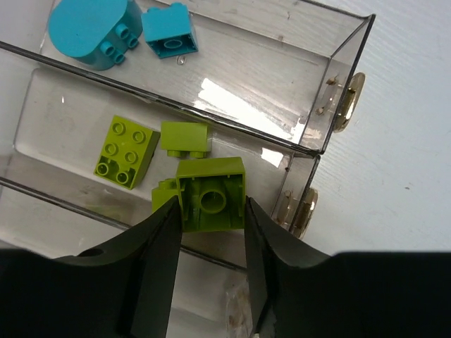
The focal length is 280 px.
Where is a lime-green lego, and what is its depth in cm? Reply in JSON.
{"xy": [211, 184], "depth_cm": 13.6}
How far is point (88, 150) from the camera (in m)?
0.225
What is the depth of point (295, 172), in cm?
19.2
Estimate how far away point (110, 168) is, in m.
0.204
